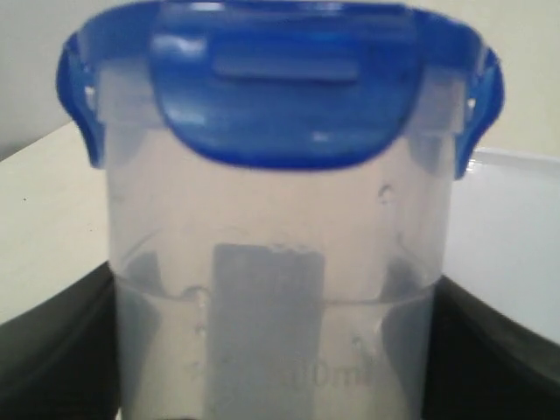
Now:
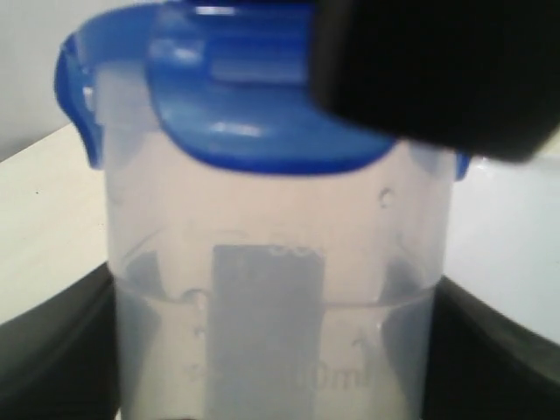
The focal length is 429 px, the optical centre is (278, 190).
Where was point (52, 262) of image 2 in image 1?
[45, 265]
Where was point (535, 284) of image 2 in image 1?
[534, 286]
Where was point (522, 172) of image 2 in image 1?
[520, 173]
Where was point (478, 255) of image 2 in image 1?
[476, 257]
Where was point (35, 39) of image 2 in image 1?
[30, 42]
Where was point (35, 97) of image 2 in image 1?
[30, 100]
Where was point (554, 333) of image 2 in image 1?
[554, 335]
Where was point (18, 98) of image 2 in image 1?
[13, 101]
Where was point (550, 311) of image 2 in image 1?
[550, 313]
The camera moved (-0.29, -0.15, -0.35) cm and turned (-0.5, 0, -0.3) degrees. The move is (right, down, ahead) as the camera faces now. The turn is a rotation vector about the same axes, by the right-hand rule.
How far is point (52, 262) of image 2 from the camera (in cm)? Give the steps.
Same point in image 1: (45, 265)
Lens distortion: small
Corrected for the turn = (45, 265) rotated by (0.5, 0, 0.3) degrees = (45, 260)
Parallax in x = 45 - 52 = -7 px, too small to triangulate
Depth ≈ 30.5 cm
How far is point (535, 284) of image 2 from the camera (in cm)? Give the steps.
Same point in image 1: (534, 286)
Lens distortion: small
Corrected for the turn = (534, 286) rotated by (0.5, 0, 0.3) degrees = (533, 283)
Parallax in x = 533 - 535 = -2 px, too small to triangulate
Depth ≈ 23.3 cm
